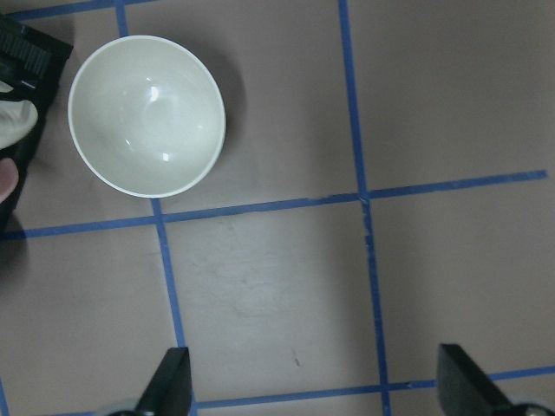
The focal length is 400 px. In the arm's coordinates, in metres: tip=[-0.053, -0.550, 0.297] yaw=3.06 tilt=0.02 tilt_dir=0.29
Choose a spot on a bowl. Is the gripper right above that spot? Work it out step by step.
Bowl: pixel (147, 116)
Going straight down, the gripper lands at: (296, 227)
Error right in the picture ≈ -0.164 m
Error up in the picture ≈ 0.131 m
Picture right, in the arm's axes = (cos(yaw), sin(yaw)) = (cos(3.06), sin(3.06)) = (-0.997, 0.082)
Picture up, in the arm's axes = (-sin(yaw), cos(yaw)) = (-0.082, -0.997)
Move = error right * picture right + error up * picture up = -0.164 * (-0.997, 0.082) + 0.131 * (-0.082, -0.997) = (0.153, -0.144) m
Goal = tip + move = (-0.053, -0.550) + (0.153, -0.144) = (0.100, -0.694) m
Distance to move = sqrt(0.153^2 + (-0.144)^2) = 0.210 m
Lined up (within 0.02 m)? 0.210 >= 0.02, so no
